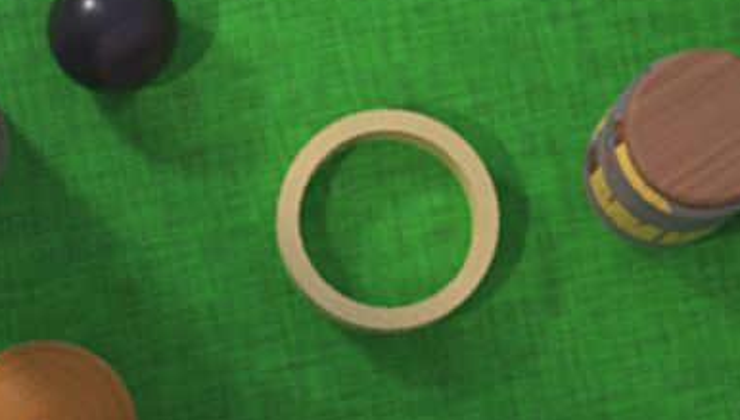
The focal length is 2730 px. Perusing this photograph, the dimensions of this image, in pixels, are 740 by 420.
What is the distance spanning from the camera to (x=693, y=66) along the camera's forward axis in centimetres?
107.0

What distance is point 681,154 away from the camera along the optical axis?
1065 millimetres

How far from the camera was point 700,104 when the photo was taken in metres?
1.068

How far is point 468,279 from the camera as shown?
1.152 m

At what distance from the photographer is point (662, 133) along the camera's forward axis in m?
1.065

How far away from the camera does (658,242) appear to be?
1.156 meters

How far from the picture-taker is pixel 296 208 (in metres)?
1.152

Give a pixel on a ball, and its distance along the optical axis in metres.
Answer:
(112,27), 1.126 metres

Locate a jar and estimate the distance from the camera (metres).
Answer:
[683, 148], 1.065 metres

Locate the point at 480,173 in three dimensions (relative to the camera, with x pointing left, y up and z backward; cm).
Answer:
(-4.6, 1.5, -115.8)

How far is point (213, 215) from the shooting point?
46.21 inches
